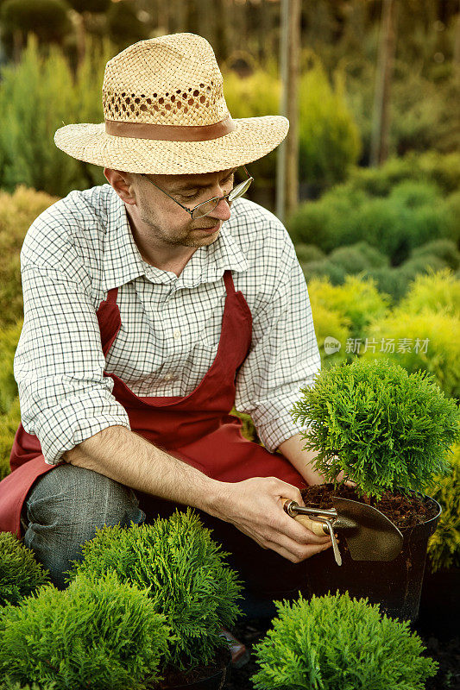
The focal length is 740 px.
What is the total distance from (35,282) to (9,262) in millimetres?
1228

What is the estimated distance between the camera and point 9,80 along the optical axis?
4719 millimetres

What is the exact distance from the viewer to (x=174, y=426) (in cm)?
239

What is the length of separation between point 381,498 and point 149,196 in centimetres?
105

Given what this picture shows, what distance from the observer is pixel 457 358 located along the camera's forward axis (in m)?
3.01

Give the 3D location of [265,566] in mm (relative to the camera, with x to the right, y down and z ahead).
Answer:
(110, 688, 2303)

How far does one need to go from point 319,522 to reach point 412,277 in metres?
3.16

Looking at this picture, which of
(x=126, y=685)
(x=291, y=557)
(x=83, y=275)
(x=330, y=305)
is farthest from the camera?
(x=330, y=305)

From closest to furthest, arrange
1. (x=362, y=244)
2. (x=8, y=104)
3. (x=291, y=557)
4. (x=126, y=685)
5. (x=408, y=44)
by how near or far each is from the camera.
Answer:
(x=126, y=685), (x=291, y=557), (x=8, y=104), (x=362, y=244), (x=408, y=44)

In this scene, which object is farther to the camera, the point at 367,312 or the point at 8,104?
the point at 8,104

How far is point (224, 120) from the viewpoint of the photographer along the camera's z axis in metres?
2.16

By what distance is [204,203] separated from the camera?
205cm

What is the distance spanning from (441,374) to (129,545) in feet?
5.36

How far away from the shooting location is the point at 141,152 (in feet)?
6.54

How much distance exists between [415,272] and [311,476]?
2.77m

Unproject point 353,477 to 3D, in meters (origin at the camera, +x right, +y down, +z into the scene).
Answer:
(0.30, 0.32, 1.79)

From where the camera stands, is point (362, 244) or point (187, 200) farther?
point (362, 244)

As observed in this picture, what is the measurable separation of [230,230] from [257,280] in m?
0.19

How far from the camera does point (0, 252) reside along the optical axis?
327cm

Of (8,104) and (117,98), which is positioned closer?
(117,98)

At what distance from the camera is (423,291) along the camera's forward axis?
356 cm

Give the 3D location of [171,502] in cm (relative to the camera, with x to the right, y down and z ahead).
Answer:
(-18, 49, 229)

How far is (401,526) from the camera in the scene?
182 centimetres
